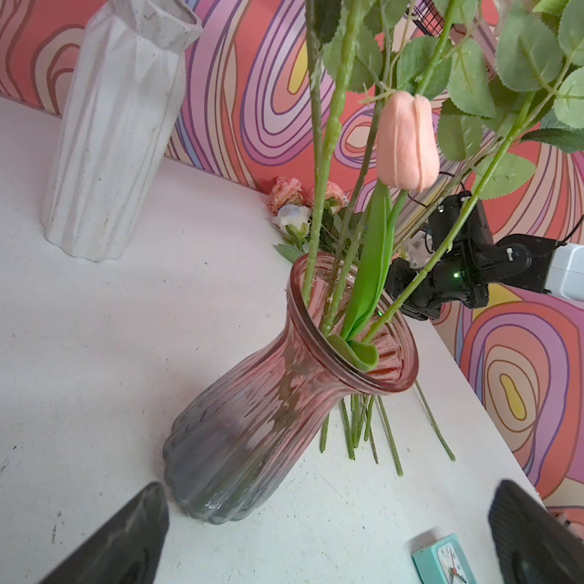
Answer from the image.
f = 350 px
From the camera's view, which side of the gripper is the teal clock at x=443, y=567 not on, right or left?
left
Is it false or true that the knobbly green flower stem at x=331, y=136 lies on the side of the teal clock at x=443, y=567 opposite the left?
false
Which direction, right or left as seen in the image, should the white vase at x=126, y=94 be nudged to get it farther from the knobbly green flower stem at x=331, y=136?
left
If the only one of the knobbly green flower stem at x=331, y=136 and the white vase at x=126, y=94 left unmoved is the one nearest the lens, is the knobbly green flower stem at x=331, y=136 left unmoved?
yes
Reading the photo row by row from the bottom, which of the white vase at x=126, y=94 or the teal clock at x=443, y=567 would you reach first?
the teal clock
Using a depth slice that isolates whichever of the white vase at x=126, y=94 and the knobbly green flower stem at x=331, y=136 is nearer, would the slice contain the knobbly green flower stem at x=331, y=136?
yes
